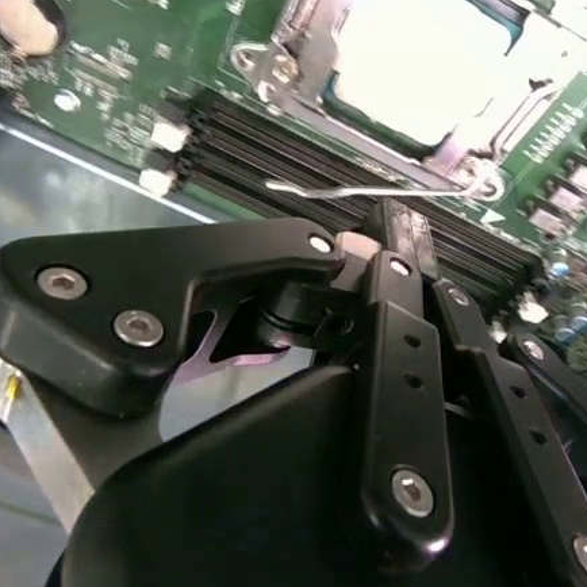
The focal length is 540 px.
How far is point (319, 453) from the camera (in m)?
0.073
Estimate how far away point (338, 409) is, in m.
0.082
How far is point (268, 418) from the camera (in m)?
0.075
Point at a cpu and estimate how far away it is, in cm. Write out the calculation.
Pixel: (422, 52)
Opposite edges: (351, 18), (488, 100)
Apparent size = √((488 − 351)² + (100 − 18)²) = 160 px
Real size ≈ 4.8 cm
Depth = focal length × real size ÷ apparent size = 540 × 4.8 ÷ 160 = 16.2 cm
